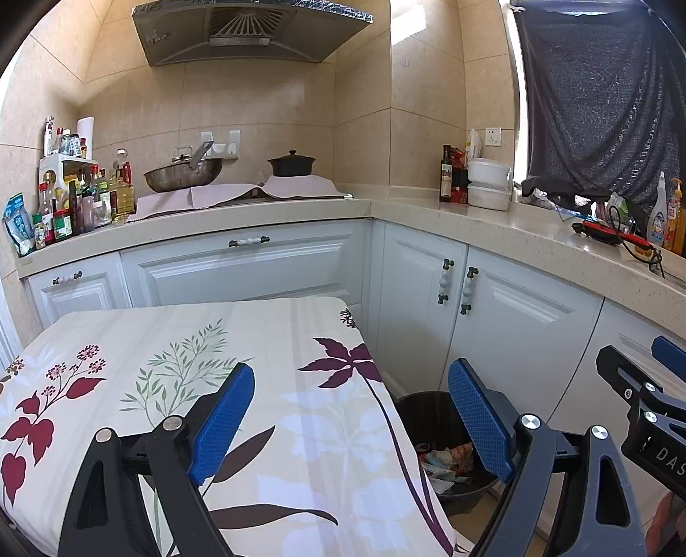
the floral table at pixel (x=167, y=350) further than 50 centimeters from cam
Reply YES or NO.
NO.
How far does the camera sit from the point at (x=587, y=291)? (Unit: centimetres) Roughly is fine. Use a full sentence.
Seen from the camera, the point at (x=587, y=291) lies at a depth of 34 centimeters.
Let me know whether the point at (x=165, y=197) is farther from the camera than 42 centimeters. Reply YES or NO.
YES.
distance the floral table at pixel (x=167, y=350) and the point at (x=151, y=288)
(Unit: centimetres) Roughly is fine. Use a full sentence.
The distance separating the floral table at pixel (x=167, y=350) and the point at (x=151, y=288) is roughly 40 centimeters.
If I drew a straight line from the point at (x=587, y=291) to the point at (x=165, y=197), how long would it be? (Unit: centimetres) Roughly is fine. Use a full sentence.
The distance of the point at (x=587, y=291) from the point at (x=165, y=197) is about 111 centimeters.
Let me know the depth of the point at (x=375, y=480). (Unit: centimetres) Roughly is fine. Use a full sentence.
The distance between the lens and the point at (x=375, y=480) is 19 centimeters.
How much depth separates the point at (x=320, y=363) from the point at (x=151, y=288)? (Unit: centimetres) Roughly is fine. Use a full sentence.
The depth of the point at (x=151, y=288) minus the depth of the point at (x=320, y=363) comes out to 28 centimeters.
